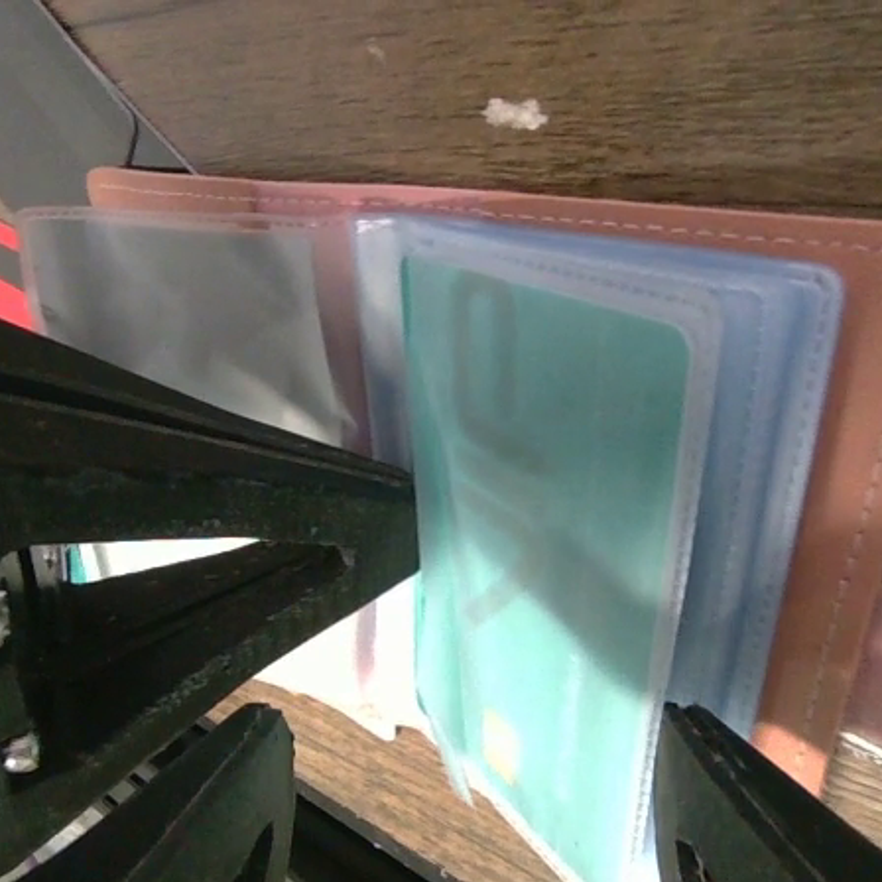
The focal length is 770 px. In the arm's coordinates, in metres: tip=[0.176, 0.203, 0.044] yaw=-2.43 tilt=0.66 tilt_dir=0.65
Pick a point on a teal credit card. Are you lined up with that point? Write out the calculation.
Teal credit card: at (554, 463)
Going straight down, the gripper lands at: (573, 658)
Gap right in the image ≈ -0.004 m
Gap up in the image ≈ 0.030 m
Image right, in the arm's axes = (cos(yaw), sin(yaw)) = (cos(-2.43), sin(-2.43)) = (-0.757, -0.653)
Image up, in the arm's axes = (-sin(yaw), cos(yaw)) = (0.653, -0.757)
Move = gap right × image right + gap up × image up = -0.004 × (-0.757, -0.653) + 0.030 × (0.653, -0.757) = (0.023, -0.020) m
New position = tip + move = (0.176, 0.203) + (0.023, -0.020) = (0.199, 0.183) m
Distance to move = √(0.023² + (-0.020)²) = 0.030 m
Lined up (within 0.02 m)? 0.030 ≥ 0.02, so no
